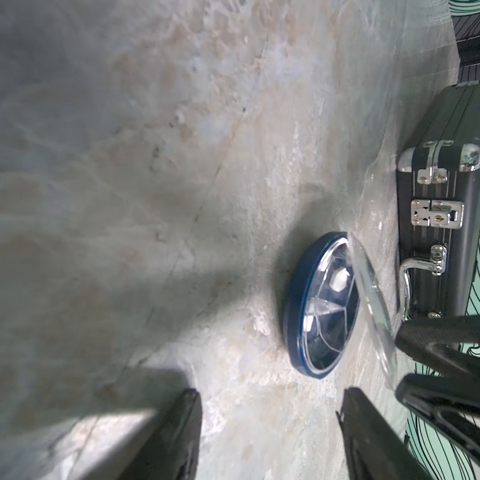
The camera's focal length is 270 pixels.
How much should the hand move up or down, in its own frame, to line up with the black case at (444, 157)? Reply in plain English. To bring the jaws onto the black case vertically in the wrist view, the gripper should travel 1.8 in up.
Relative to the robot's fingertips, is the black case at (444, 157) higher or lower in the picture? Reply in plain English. In the picture, the black case at (444, 157) appears higher than the robot's fingertips.
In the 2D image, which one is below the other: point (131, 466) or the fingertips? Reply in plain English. Point (131, 466) appears below the fingertips in the 2D image.
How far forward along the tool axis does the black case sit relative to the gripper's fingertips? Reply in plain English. In the gripper's forward direction, the gap from the tips to the black case measures 6.7 in.
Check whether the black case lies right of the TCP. yes
